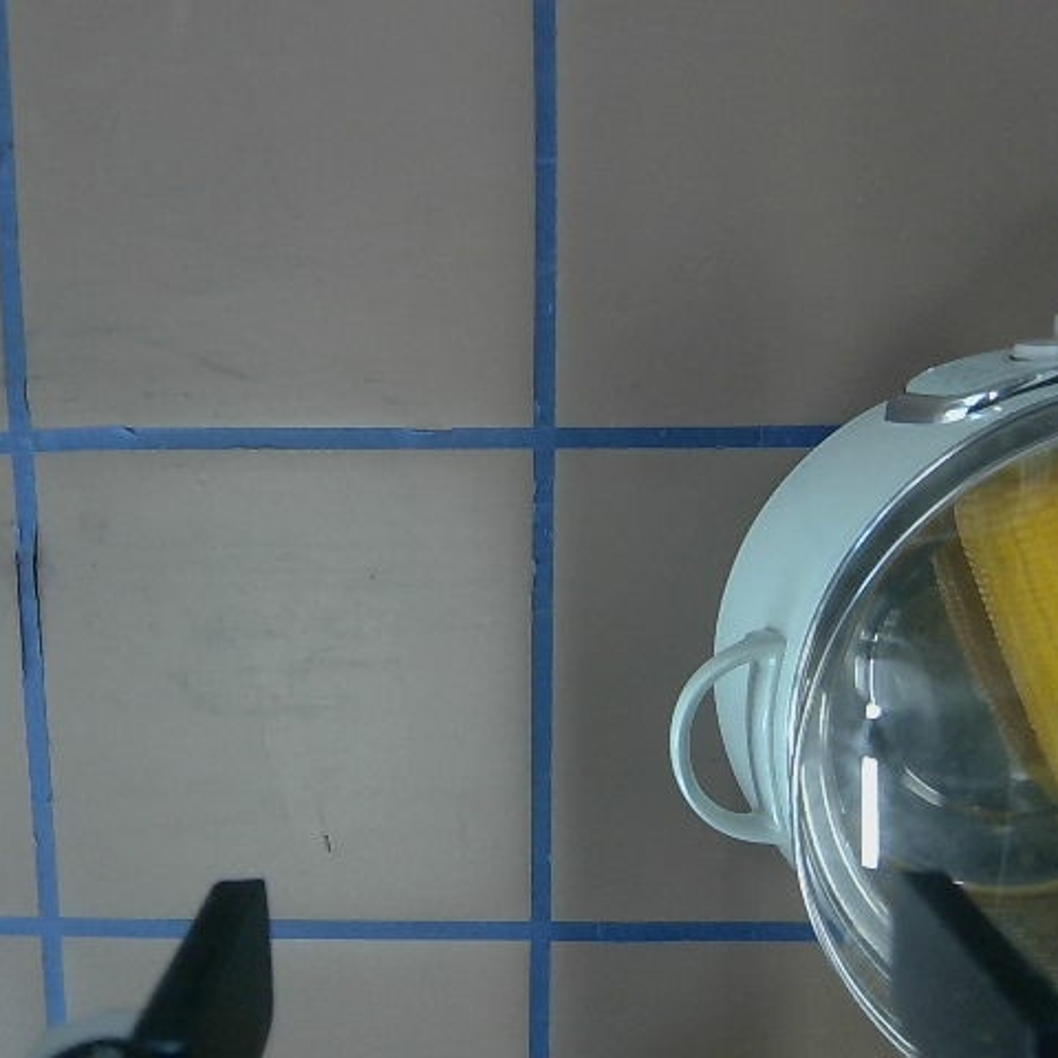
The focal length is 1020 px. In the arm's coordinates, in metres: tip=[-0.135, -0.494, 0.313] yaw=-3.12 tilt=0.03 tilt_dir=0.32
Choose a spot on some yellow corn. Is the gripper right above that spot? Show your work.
Yellow corn: pixel (1032, 527)
Where the gripper would land: (540, 578)
Offset right in the image ≈ 0.177 m
Offset up in the image ≈ 0.032 m
Image right, in the arm's axes = (cos(yaw), sin(yaw)) = (cos(-3.12), sin(-3.12)) = (-1.000, -0.022)
Image up, in the arm's axes = (-sin(yaw), cos(yaw)) = (0.022, -1.000)
Move = offset right · image right + offset up · image up = 0.177 · (-1.000, -0.022) + 0.032 · (0.022, -1.000) = (-0.176, -0.036) m
Target = tip + move = (-0.135, -0.494) + (-0.176, -0.036) = (-0.311, -0.530) m
Distance to move = √((-0.176)² + (-0.036)²) = 0.180 m
Lined up (within 0.02 m)? 0.180 ≥ 0.02, so no
